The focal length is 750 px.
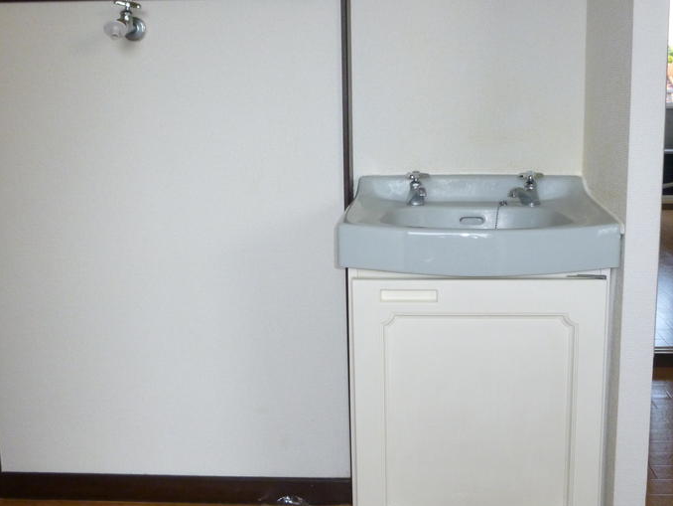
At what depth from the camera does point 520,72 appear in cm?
204

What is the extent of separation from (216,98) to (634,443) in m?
1.35

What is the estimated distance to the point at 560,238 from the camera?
5.17 ft

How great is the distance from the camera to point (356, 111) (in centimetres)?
210

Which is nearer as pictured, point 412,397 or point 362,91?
point 412,397

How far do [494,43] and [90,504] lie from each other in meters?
1.76

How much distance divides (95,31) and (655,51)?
4.64 ft

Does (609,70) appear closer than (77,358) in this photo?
Yes

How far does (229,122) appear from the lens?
6.67ft

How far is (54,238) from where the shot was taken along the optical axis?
2.16 meters

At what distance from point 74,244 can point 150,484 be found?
73 centimetres

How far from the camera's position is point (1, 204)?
2.16 meters

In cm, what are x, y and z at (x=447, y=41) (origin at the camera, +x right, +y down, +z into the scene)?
(31, -59, 205)

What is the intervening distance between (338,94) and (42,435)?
130cm

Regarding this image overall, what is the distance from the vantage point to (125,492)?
89.3 inches

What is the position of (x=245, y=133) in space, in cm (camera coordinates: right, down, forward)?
(-24, -32, 203)

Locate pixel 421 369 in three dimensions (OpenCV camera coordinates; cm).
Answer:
(19, 26, 170)

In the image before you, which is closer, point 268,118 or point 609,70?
point 609,70

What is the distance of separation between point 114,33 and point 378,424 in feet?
3.79

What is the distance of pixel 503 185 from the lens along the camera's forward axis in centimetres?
204

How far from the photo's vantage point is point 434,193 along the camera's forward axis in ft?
6.77
